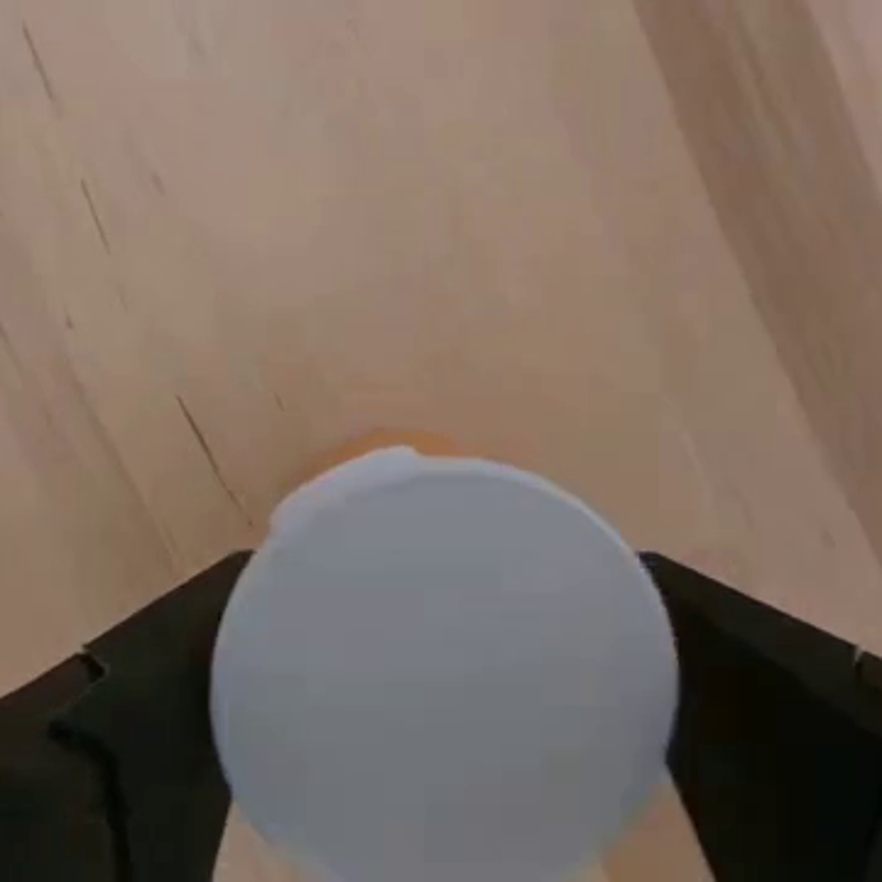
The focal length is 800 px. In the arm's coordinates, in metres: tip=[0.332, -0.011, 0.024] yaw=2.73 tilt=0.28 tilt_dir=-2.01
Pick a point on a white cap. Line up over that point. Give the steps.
White cap: at (444, 662)
Spot straight below the gripper: (455, 579)
Gap right in the picture: about -0.005 m
Gap up in the picture: about 0.001 m
Picture right, in the arm's axes = (cos(yaw), sin(yaw)) = (cos(2.73), sin(2.73)) = (-0.916, 0.400)
Picture up, in the arm's axes = (-sin(yaw), cos(yaw)) = (-0.400, -0.916)
Move = gap right * picture right + gap up * picture up = -0.005 * (-0.916, 0.400) + 0.001 * (-0.400, -0.916) = (0.004, -0.003) m
New position = tip + move = (0.332, -0.011) + (0.004, -0.003) = (0.336, -0.014) m
Length of the move = sqrt(0.004^2 + (-0.003)^2) = 0.005 m
Lined up before moving (within 0.02 m)? 0.005 < 0.02, so yes
